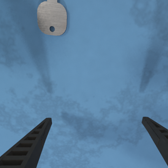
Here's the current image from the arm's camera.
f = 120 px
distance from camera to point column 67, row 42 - 10.1 cm
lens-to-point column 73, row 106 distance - 12.0 cm
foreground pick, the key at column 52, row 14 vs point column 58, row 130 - the key at column 52, row 14
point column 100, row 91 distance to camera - 11.5 cm
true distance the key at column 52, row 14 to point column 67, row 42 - 2.1 cm
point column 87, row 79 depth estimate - 11.1 cm
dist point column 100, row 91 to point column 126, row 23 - 5.9 cm
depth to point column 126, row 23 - 9.6 cm
